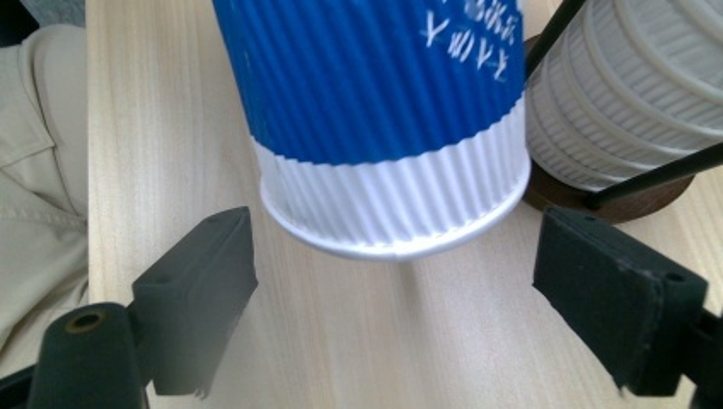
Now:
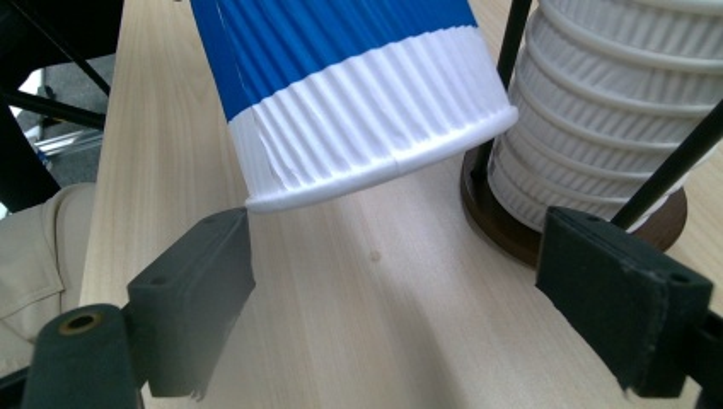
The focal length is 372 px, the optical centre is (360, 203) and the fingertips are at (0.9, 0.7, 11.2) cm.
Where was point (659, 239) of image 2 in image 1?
[657, 197]
